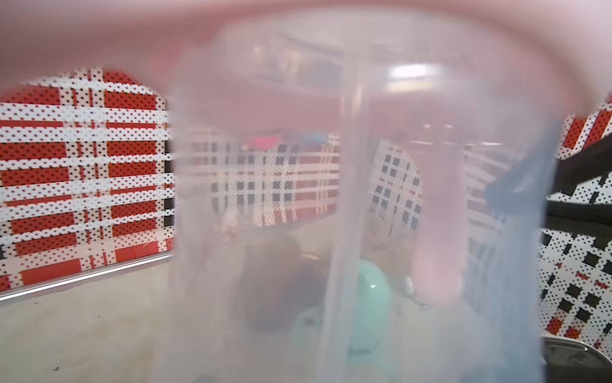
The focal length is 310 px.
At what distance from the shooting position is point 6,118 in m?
0.415

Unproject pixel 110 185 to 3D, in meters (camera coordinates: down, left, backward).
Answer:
(-0.007, 0.304, -0.519)

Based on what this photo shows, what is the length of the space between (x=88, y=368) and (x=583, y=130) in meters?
0.798

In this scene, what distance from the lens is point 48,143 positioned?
45.0 cm

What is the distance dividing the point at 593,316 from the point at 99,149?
88.5cm

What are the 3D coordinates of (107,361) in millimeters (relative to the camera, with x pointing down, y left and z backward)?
(182, 225, -368)

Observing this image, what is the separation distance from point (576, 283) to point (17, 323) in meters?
0.872

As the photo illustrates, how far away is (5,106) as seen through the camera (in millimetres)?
411

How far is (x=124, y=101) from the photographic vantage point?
19.15 inches

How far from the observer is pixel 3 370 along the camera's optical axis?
0.344 metres

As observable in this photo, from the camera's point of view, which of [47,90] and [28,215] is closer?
[47,90]

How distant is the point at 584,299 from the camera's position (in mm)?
534

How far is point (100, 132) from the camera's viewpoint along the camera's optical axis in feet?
1.587

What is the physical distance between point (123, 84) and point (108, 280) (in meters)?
0.269

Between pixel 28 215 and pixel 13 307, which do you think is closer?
pixel 13 307

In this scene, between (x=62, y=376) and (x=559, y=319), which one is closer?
(x=62, y=376)

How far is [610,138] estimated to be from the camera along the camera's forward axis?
0.113 m
